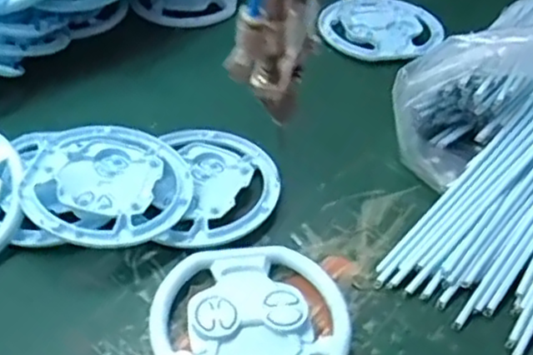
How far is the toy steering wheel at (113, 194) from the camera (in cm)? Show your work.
Opposite edges: (21, 186), (193, 186)
Actual size ≈ 10.6 cm
Size in the image = 193 - 21 = 172 px
Focal length ≈ 650 px
Distance = focal length · actual size / size in the image = 650 · 10.6 / 172 = 40.1 cm
